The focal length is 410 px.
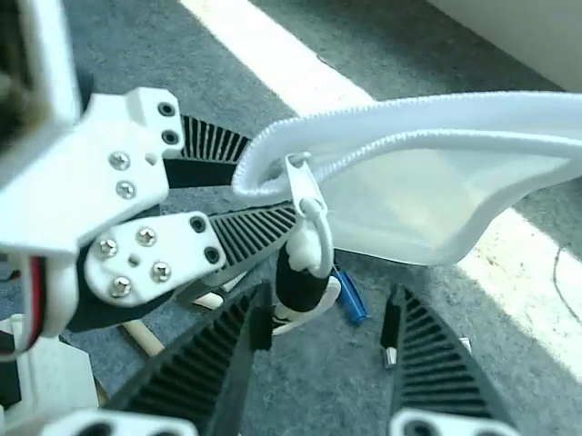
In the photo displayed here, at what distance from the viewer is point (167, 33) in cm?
45.4

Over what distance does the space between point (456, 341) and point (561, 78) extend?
1.495 ft

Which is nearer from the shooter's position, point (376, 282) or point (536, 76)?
point (376, 282)

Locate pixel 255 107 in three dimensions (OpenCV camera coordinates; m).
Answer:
(-0.047, -0.110, 0.407)

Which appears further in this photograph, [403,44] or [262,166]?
[403,44]

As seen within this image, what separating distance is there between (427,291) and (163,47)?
0.366 metres

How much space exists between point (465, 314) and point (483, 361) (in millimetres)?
35

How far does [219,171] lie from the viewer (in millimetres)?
176

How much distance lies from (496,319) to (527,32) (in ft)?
1.045

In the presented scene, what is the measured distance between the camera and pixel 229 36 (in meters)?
0.457

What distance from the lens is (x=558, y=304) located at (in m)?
0.327

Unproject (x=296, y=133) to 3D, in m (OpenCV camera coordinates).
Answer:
(-0.002, -0.032, 0.154)

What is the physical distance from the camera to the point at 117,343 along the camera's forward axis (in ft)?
0.974

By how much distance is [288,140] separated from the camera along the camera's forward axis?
0.511 ft

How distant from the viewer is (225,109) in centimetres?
40.4

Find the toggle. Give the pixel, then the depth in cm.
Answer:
(300,286), 15.2 cm

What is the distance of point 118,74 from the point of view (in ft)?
1.379
